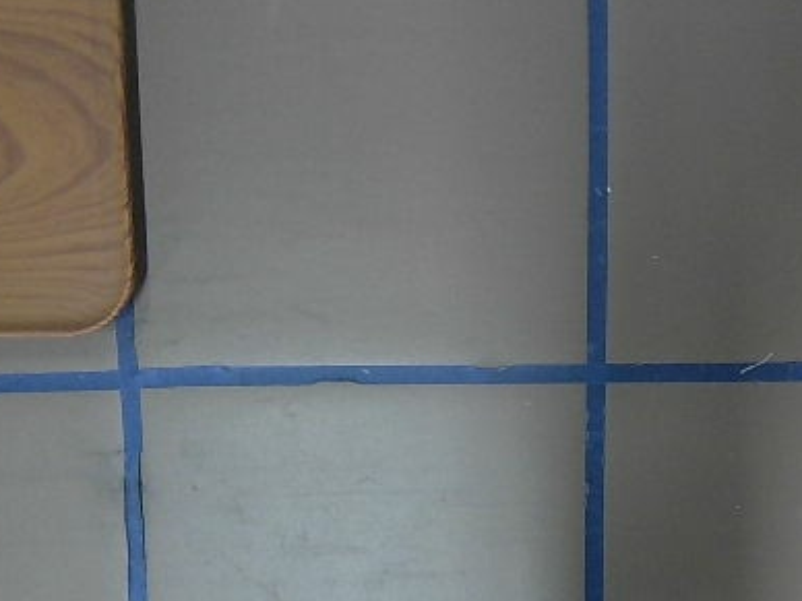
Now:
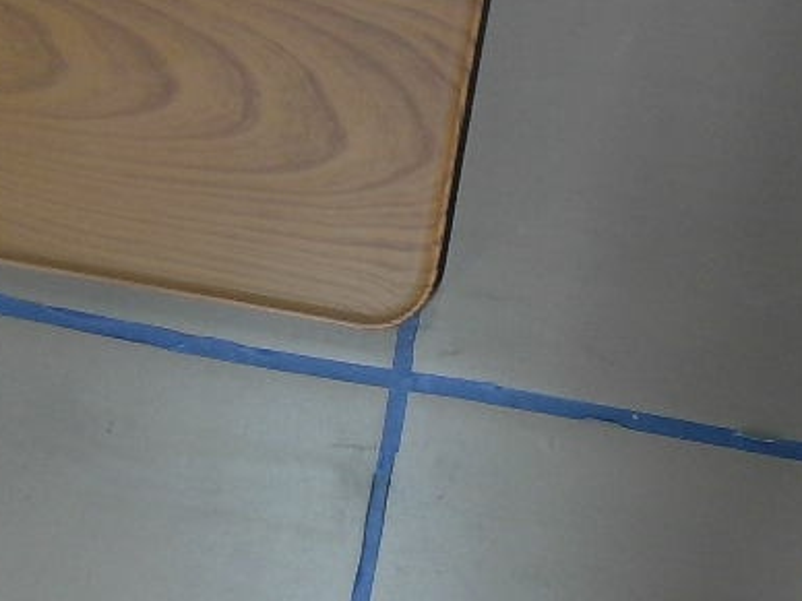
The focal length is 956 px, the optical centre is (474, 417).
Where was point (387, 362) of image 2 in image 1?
[112, 364]
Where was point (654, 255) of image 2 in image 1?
[349, 207]
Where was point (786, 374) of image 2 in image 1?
[505, 301]
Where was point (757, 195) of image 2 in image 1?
[437, 128]
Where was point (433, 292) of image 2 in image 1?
[137, 286]
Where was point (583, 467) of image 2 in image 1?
[327, 431]
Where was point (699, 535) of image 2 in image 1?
[455, 476]
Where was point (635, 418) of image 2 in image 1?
[367, 372]
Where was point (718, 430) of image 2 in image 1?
[450, 369]
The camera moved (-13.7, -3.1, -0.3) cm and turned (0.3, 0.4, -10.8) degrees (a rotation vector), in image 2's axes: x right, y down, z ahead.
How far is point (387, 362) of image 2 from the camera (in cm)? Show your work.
Same point in image 1: (112, 364)
Lens distortion: small
With the camera's turn undone = (112, 364) rotated by (-0.3, -0.4, 10.8) degrees = (120, 301)
Parallax in x = 120 - 387 = -267 px
Pixels from centre = 120 - 474 = -354 px
Depth = (focal length * move right - pixels from centre * move ahead) / parallax = (956 * (-13.7) - (-354) * (-0.3)) / (-267) = (-13097.2 - 106.2) / (-267) = -13203.4 / (-267) = 49.5 cm
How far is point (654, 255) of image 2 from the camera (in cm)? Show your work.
Same point in image 1: (349, 207)
Lens distortion: small
With the camera's turn undone = (349, 207) rotated by (-0.3, -0.4, 10.8) degrees = (383, 192)
Parallax in x = 383 - 654 = -271 px
Pixels from centre = 383 - 474 = -91 px
Depth = (focal length * move right - pixels from centre * move ahead) / parallax = (956 * (-13.7) - (-91) * (-0.3)) / (-271) = (-13097.2 - 27.3) / (-271) = -13124.5 / (-271) = 48.4 cm
